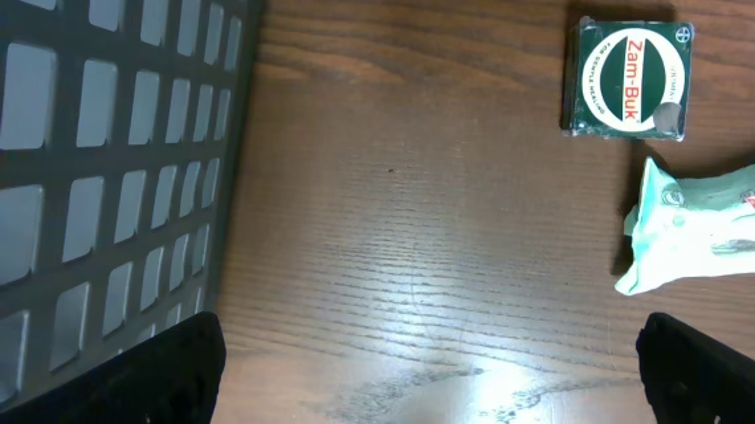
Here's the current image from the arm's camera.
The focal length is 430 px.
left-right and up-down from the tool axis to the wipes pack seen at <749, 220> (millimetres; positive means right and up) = (171, -43)
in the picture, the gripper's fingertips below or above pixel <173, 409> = above
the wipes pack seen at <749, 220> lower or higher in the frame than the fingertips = higher
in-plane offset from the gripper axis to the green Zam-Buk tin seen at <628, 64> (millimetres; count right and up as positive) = (110, 30)
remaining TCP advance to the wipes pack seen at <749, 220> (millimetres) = 123
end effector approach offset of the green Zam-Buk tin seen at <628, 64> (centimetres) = 17
